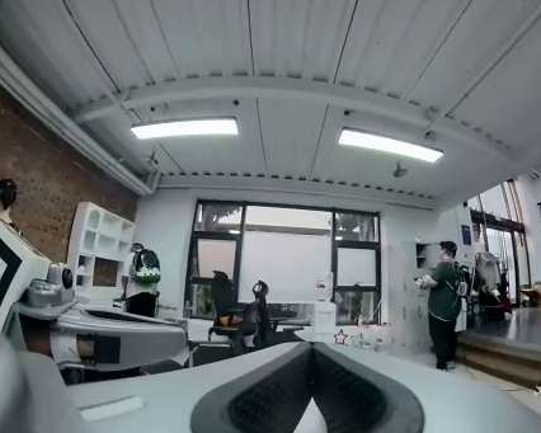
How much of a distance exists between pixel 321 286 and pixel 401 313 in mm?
1309

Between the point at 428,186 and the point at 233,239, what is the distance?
12.320ft

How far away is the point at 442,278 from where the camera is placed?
1.54m

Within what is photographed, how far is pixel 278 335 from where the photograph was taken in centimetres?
198.9

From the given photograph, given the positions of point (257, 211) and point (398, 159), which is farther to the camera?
point (257, 211)

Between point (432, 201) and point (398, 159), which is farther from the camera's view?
point (432, 201)

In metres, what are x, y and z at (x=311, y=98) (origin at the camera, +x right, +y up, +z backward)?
(0.326, 1.073, -1.606)

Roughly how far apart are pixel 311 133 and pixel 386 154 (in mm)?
1105

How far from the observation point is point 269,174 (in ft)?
11.06

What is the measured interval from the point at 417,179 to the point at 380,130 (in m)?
1.45

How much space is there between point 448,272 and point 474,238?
294.3cm

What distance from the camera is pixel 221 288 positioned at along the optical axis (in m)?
2.65

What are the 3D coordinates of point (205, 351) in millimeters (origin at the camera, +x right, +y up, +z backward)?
(-659, -1197, -1520)

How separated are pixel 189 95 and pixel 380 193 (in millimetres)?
3245

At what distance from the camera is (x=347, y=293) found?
307.8 cm

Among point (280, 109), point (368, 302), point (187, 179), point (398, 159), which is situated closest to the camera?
point (280, 109)

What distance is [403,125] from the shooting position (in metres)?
1.82

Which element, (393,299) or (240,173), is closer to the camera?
(393,299)

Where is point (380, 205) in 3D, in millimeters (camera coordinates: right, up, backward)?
(2080, 273, -3308)

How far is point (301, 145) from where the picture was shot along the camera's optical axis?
2552 mm

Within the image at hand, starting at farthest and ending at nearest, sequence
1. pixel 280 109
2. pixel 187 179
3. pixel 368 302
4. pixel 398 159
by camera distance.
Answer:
pixel 187 179
pixel 368 302
pixel 398 159
pixel 280 109

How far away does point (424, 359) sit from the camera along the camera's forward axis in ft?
5.35

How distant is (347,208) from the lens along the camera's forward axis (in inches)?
140.51
